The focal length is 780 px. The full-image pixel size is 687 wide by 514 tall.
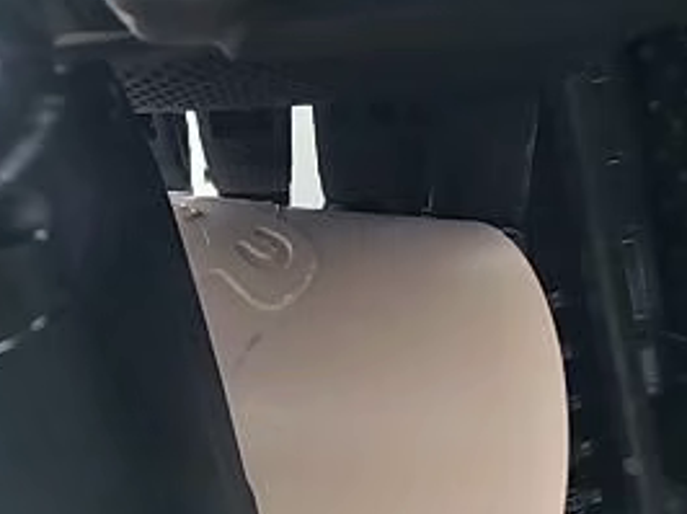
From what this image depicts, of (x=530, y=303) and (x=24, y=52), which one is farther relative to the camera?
(x=530, y=303)

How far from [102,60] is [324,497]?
2.34 inches

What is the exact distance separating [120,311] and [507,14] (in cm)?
3.6

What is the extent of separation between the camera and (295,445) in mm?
95

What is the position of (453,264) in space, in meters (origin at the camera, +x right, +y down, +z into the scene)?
(0.014, 0.001, 0.107)

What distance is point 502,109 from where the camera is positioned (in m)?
0.121

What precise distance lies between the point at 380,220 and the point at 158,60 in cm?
4.6

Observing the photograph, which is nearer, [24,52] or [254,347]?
[24,52]

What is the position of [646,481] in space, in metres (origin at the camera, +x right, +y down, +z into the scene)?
(0.139, 0.105, 0.375)

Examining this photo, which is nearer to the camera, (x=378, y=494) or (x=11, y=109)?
(x=11, y=109)

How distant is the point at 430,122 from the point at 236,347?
0.047m

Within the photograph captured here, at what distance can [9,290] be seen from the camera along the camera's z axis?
0.052 meters

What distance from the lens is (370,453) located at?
0.318ft

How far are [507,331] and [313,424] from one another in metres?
0.028

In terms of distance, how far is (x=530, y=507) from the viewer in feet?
0.338

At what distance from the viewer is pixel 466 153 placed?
122mm

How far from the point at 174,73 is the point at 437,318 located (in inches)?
1.81

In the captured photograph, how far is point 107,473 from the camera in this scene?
0.059m

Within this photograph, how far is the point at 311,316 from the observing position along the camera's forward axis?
3.97 inches

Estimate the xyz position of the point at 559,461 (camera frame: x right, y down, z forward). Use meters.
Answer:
(0.028, 0.027, 0.104)

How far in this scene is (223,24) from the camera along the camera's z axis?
56 mm
